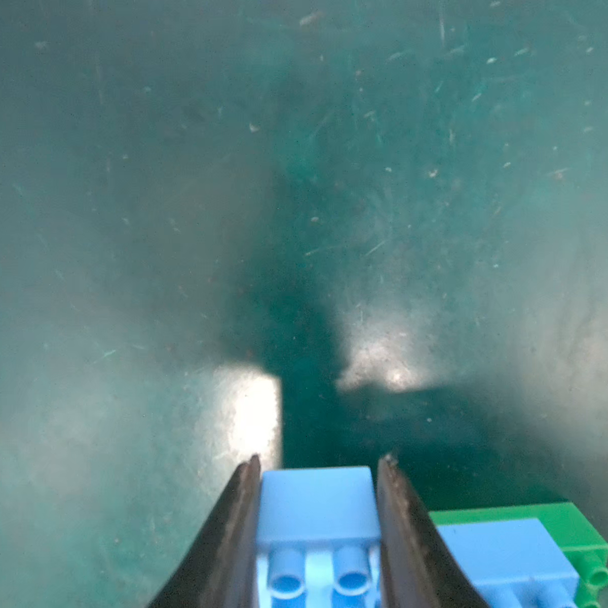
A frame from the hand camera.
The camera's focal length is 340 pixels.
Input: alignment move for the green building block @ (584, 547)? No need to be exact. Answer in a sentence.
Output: To face the green building block @ (584, 547) head-on, the hand should translate 9 centimetres to the right and 4 centimetres down.
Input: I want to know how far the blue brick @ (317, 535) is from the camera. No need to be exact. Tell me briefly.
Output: The blue brick @ (317, 535) sits 8 centimetres from the camera.
